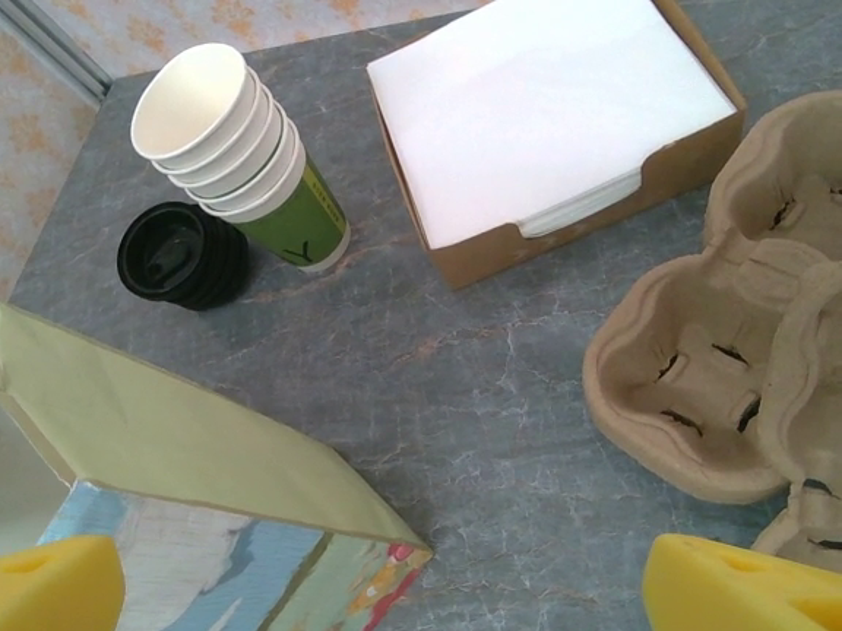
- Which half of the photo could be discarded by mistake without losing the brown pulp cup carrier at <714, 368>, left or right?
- Left
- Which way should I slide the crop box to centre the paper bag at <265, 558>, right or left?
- Left
